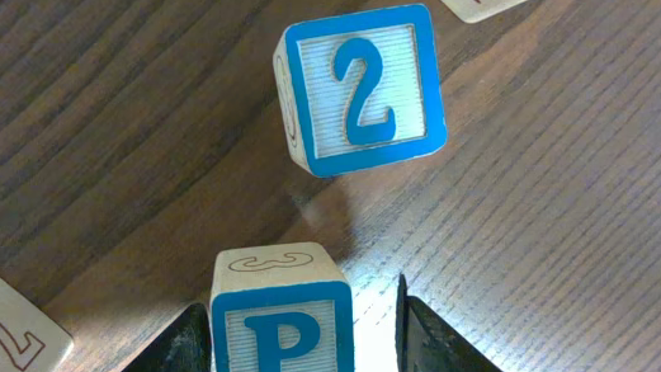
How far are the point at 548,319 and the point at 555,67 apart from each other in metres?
0.077

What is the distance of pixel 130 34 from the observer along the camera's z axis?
0.318 ft

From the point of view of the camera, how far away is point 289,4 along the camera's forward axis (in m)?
0.104

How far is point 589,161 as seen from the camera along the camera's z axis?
13.0cm

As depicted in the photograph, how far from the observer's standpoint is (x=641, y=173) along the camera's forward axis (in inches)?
5.30

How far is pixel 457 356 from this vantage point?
0.229 ft

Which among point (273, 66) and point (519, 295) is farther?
point (519, 295)

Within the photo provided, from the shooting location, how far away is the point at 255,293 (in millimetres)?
81

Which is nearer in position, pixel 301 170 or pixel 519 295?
pixel 301 170

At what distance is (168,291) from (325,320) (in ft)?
0.157

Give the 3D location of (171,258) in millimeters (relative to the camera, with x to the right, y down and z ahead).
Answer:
(-42, 19, 106)

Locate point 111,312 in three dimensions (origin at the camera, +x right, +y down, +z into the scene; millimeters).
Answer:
(-58, 34, 104)

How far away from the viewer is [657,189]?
13.7 cm

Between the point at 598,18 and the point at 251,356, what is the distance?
13.1 cm

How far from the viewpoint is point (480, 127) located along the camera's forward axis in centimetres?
12.1

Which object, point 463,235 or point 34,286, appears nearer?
point 34,286

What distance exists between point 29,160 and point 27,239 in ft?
0.065

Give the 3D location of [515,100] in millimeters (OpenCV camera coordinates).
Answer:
(53, -24, 122)

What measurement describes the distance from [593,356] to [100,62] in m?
0.172

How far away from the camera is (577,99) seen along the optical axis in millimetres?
126

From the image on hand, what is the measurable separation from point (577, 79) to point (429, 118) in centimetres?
6.9
